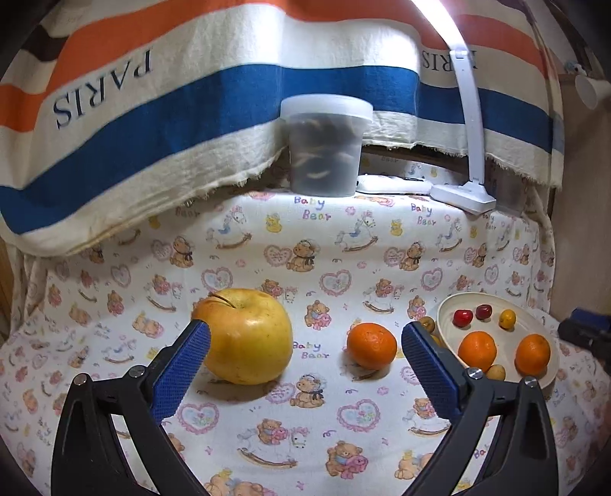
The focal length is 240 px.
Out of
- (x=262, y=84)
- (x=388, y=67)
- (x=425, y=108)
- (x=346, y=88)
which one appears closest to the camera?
(x=262, y=84)

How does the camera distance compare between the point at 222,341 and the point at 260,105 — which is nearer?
the point at 222,341

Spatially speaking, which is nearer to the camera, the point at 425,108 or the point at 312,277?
the point at 312,277

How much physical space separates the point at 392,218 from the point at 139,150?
26.5cm

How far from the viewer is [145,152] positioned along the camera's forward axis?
160mm

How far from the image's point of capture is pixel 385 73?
213 millimetres

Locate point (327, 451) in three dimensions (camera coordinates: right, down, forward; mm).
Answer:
(17, 145, 127)

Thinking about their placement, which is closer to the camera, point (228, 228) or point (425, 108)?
point (228, 228)

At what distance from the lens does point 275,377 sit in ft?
0.59

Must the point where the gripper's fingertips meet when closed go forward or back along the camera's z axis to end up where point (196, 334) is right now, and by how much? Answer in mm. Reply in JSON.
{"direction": "back", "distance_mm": 35}

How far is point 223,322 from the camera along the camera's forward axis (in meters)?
0.16

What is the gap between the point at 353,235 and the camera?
0.24 m

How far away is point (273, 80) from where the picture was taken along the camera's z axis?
19.0 cm

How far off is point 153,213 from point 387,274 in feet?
0.85

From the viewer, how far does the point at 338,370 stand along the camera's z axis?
0.21 m

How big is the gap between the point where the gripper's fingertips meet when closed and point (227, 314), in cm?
7.0

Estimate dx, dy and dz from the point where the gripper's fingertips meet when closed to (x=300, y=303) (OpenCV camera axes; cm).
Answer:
(-0.4, 2.1, 13.5)

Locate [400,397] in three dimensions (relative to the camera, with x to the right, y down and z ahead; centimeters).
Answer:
(8.7, 12.9, 17.1)

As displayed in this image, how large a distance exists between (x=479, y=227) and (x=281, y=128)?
29.2 cm

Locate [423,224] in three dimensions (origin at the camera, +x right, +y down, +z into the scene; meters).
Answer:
(0.141, -0.036, 0.250)

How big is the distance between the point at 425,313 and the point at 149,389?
1.024 ft

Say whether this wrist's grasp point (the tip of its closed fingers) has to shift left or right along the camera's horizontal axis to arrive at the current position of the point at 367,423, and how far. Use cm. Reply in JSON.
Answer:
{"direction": "right", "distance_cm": 5.2}

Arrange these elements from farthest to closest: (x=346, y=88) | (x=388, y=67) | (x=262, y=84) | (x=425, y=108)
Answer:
(x=425, y=108) > (x=346, y=88) > (x=388, y=67) > (x=262, y=84)

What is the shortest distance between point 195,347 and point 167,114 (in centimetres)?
19.1

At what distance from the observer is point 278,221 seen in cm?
22.9

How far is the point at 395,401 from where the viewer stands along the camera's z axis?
168 mm

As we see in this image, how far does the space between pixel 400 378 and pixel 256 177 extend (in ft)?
0.81
